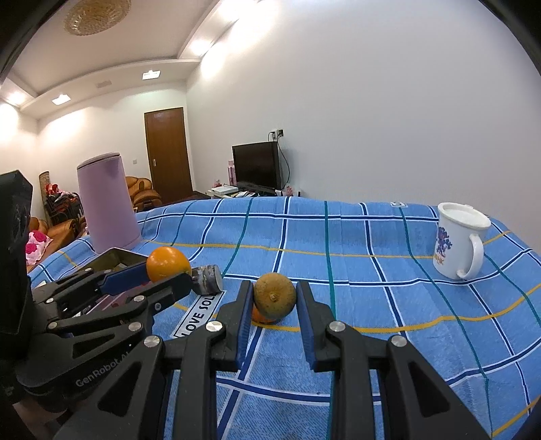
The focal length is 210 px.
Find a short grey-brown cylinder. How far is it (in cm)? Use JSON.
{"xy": [208, 279], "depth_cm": 24.7}
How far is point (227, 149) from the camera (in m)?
2.660
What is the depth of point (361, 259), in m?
0.309
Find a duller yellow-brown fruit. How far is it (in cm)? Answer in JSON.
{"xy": [275, 298], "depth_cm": 10.9}
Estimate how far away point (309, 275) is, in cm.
28.2
